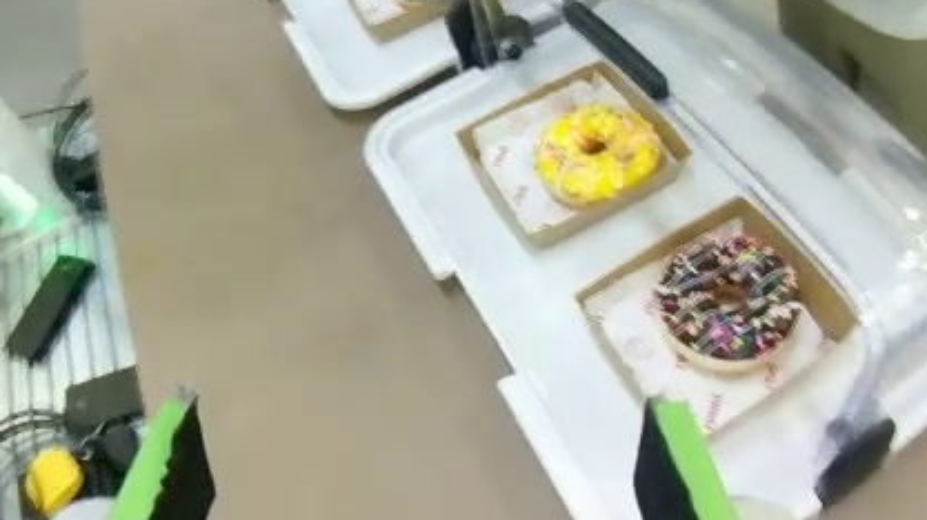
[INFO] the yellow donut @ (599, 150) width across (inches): 4
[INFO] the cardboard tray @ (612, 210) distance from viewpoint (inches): 23
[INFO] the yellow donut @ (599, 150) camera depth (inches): 24
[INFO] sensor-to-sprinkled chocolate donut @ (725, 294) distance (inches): 19
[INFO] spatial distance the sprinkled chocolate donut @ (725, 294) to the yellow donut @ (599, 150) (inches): 6
